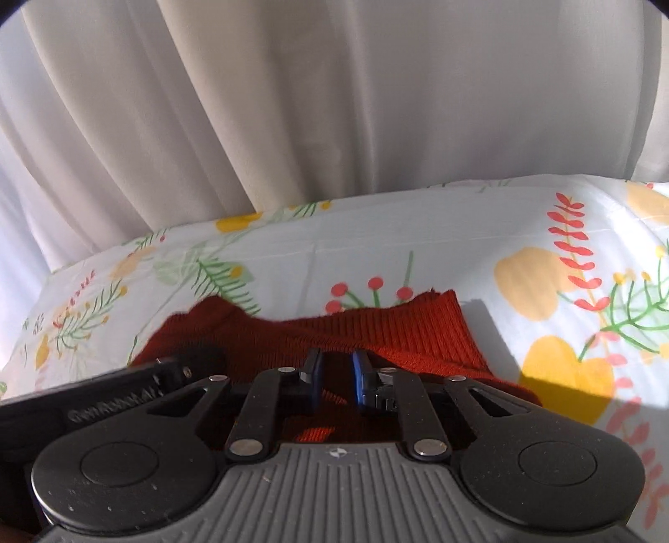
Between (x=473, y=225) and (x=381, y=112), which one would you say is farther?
(x=381, y=112)

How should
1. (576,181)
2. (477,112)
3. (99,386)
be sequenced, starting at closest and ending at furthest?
1. (99,386)
2. (576,181)
3. (477,112)

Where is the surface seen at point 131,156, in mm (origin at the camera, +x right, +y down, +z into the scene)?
(-261, -165, 304)

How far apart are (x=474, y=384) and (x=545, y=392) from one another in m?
0.095

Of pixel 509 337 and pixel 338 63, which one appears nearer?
pixel 509 337

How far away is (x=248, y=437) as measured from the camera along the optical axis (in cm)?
5.9

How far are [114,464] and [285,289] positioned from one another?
0.205 metres

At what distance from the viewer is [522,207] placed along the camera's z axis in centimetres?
22.7

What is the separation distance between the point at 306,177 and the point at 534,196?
0.243 meters

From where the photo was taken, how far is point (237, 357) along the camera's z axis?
158 mm

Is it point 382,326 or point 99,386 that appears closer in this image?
point 99,386

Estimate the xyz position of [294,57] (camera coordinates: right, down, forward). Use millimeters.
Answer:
(-43, -218, 236)

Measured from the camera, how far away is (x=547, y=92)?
0.219 metres

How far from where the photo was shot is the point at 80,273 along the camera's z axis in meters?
0.404

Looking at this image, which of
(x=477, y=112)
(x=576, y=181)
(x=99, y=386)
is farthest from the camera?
(x=477, y=112)

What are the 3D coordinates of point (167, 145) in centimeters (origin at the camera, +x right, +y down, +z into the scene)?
(-20.3, -16.8, 30.1)

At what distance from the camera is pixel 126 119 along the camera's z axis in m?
0.265

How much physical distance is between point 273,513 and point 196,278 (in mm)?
283

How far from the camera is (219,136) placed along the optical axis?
0.270 m

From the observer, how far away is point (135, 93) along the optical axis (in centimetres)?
24.2

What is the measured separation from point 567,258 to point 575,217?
5.0cm

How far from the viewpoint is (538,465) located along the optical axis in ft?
0.152

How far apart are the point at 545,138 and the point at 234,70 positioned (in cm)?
32.2
